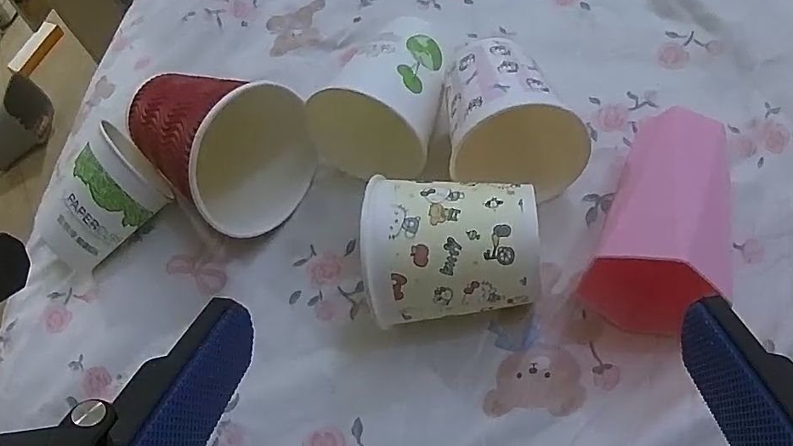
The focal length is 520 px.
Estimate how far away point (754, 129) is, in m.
0.269
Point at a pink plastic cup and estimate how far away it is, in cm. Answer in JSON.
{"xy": [666, 226], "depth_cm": 19.2}
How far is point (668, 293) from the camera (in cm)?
19.2
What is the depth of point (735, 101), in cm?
28.4
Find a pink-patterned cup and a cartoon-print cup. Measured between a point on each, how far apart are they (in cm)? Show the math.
Pink-patterned cup: pixel (513, 115), depth: about 22.9 cm
Cartoon-print cup: pixel (450, 251), depth: about 20.4 cm
Gap in the image plane: about 6.2 cm
Depth gap = 22.9 - 20.4 = 2.5 cm
Distance = sqrt(gap in the image plane^2 + depth gap^2) = sqrt(6.2^2 + 2.5^2) = 6.7 cm
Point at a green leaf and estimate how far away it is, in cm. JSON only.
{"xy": [423, 51], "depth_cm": 28.7}
